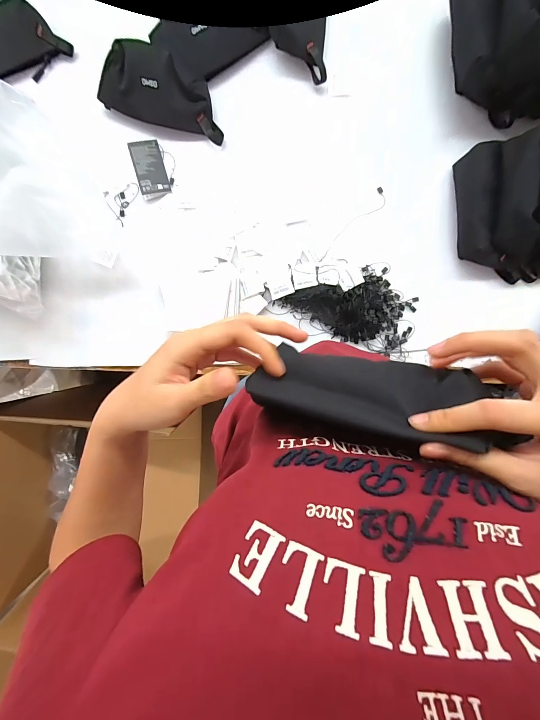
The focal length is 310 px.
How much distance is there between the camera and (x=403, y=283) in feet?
1.689

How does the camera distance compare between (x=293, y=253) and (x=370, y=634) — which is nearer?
(x=370, y=634)

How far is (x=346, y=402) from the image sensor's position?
21.0 cm

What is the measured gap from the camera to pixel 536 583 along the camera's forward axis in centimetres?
14.6

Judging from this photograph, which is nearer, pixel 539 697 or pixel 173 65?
pixel 539 697

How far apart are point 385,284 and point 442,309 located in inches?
4.14

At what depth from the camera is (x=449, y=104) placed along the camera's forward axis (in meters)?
0.495

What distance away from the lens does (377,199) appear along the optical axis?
515 mm

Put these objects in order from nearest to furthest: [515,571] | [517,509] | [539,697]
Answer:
[539,697], [515,571], [517,509]

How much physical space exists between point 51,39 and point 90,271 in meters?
0.396

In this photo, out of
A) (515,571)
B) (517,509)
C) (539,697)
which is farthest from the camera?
(517,509)

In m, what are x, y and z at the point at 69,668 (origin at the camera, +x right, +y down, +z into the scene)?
(-0.108, 0.166, 0.166)

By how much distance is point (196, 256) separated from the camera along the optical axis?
53.9cm

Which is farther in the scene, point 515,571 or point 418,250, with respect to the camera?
point 418,250

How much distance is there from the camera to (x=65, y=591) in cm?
21.7

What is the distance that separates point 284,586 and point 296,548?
0.017m

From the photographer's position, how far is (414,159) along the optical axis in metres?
0.513

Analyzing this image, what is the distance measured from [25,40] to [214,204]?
0.429 meters

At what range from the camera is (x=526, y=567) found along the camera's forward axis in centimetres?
15.1

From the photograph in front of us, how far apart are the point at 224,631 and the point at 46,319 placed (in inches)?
24.07

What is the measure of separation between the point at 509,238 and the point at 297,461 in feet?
1.623

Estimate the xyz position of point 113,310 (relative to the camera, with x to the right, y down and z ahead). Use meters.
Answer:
(-0.283, -0.089, 0.559)

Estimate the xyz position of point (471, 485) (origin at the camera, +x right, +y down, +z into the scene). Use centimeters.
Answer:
(12.4, 7.7, 19.0)
